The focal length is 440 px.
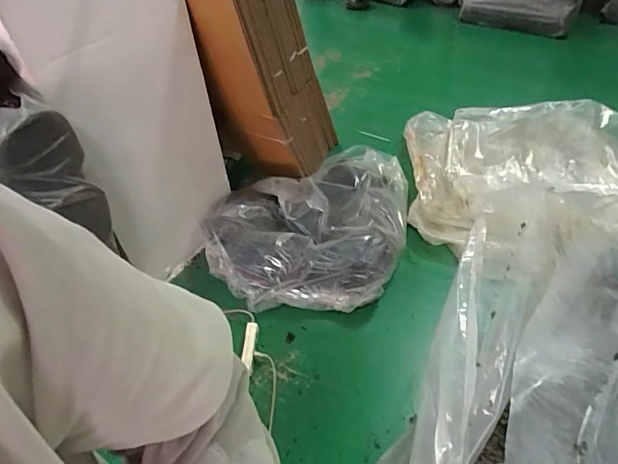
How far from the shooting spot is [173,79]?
4.945 ft

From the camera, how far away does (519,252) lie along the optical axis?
69.9 centimetres

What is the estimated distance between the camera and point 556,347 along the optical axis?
2.022 ft

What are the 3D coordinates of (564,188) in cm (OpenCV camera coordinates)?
(40.1, -6.8, 68.7)

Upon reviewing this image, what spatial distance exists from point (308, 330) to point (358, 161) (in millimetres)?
745

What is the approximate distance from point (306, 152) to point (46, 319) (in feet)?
5.362

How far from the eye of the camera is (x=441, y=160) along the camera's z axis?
1833 mm

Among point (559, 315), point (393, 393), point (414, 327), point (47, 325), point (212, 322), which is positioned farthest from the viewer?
point (414, 327)

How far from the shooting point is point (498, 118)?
186.8 centimetres

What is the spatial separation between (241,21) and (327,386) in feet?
3.512

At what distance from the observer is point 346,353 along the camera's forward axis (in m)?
1.328

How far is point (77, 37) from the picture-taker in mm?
1104

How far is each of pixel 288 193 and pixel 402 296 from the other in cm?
53.7

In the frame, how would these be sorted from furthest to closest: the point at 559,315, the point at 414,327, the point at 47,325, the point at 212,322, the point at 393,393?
the point at 414,327
the point at 393,393
the point at 559,315
the point at 212,322
the point at 47,325

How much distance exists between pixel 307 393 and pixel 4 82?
1081 mm

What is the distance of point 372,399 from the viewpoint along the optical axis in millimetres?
1226

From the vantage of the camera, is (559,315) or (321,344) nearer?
(559,315)

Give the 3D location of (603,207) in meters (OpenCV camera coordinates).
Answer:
(0.501, -0.042, 0.745)

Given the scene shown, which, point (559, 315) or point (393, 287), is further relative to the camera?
point (393, 287)

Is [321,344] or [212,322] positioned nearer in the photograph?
[212,322]

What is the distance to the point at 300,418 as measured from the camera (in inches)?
47.38

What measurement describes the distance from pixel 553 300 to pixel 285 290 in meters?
0.871

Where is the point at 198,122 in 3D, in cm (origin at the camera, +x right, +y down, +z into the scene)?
(-40.3, -39.9, 160.0)
